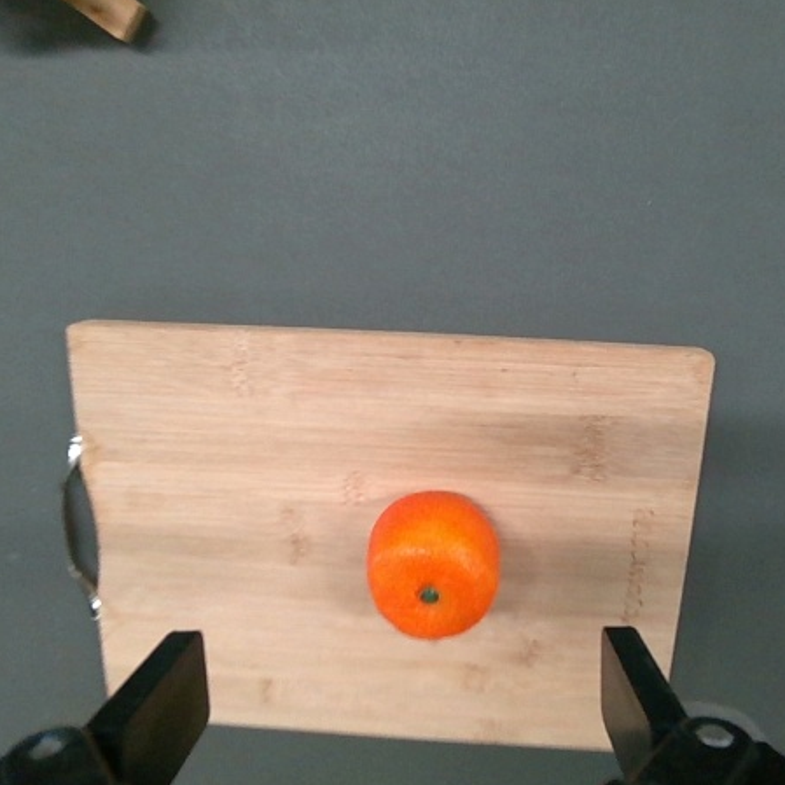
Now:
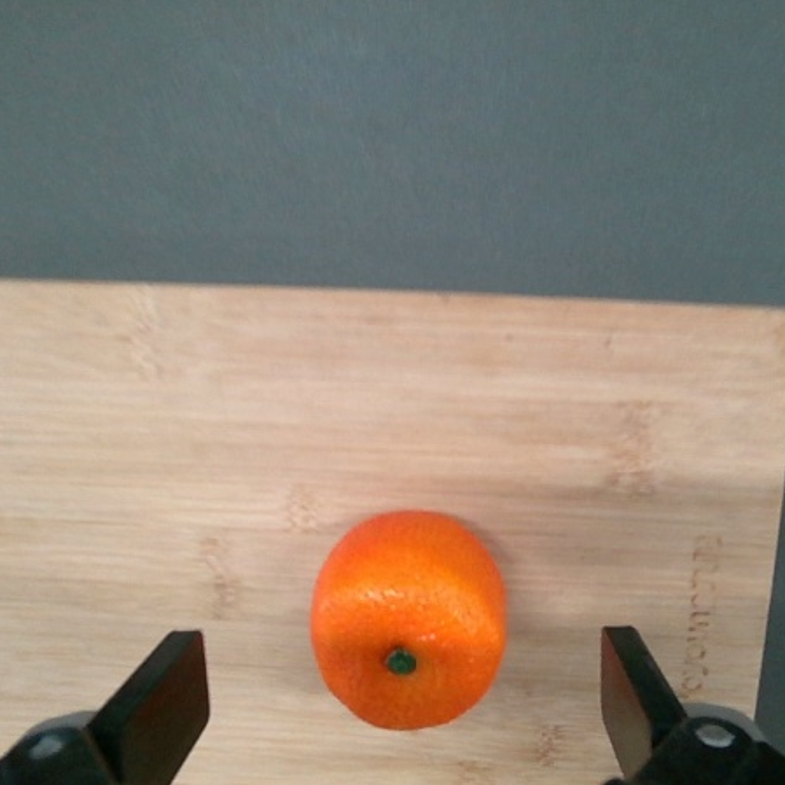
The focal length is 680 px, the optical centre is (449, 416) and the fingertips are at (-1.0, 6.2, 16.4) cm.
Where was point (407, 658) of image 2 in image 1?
[433, 593]
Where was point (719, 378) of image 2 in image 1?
[653, 400]
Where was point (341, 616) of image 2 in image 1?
[389, 566]
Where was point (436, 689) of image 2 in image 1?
[451, 614]
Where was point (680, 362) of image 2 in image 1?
[626, 388]
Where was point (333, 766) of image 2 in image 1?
[377, 666]
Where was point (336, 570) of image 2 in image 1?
[384, 535]
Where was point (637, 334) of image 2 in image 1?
[595, 369]
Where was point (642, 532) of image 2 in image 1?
[597, 506]
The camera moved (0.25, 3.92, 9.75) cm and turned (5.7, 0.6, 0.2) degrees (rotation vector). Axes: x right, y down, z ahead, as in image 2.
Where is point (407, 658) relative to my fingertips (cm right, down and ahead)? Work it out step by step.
In image 1: (433, 593)
Lens distortion: small
Corrected for the turn = (433, 593) rotated by (-5.7, -0.6, -0.2) degrees = (426, 668)
Shift in x = 426 − 407 = 19 px
Pixels from centre = 426 − 449 = -23 px
Depth = (focal length × move right − pixels from centre × move ahead) ÷ shift = (680 × 0.25 − (-23) × 9.75) ÷ 19 = (170 − (-224.25)) ÷ 19 = 394.25 ÷ 19 = 20.8 cm
Right of the camera = (x − centre x) × depth ÷ focal length = (407 − 449) × 20.8 ÷ 680 = -1.3 cm
Down from the camera = (y − centre y) × depth ÷ focal length = (658 − 416) × 20.8 ÷ 680 = 7.4 cm
From the fingertips = (right, down, depth) − fingertips = (-1.3, 7.4, 20.8) − (-1.0, 6.2, 16.4) = (-0.3, 1.2, 4.4) cm
Between the fingers? no
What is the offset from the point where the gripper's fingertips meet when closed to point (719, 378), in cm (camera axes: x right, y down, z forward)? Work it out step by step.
In image 1: (653, 400)
Lens distortion: small
Corrected for the turn = (653, 400) rotated by (-5.7, -0.6, -0.2) degrees = (646, 467)
Shift in y = 467 − 378 = 89 px
Pixels from centre = 467 − 416 = 51 px
Depth = (focal length × move down − pixels from centre × move ahead) ÷ shift = (680 × 3.92 − 51 × 9.75) ÷ 89 = (2665.6 − 497.25) ÷ 89 = 2168.35 ÷ 89 = 24.4 cm
Right of the camera = (x − centre x) × depth ÷ focal length = (719 − 449) × 24.4 ÷ 680 = 9.7 cm
Down from the camera = (y − centre y) × depth ÷ focal length = (378 − 416) × 24.4 ÷ 680 = -1.4 cm
From the fingertips = (right, down, depth) − fingertips = (9.7, -1.4, 24.4) − (-1.0, 6.2, 16.4) = (10.7, -7.6, 8.0) cm
Between the fingers? no
